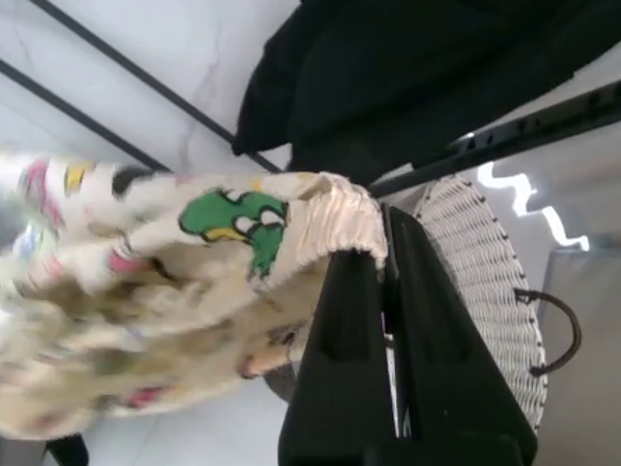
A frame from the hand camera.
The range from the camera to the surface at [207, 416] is 919 mm.
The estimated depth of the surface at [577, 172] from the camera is 1332 mm.
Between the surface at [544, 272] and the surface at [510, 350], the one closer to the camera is the surface at [510, 350].
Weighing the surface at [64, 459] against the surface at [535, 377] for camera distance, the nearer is the surface at [64, 459].
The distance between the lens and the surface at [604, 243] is 1411 mm.
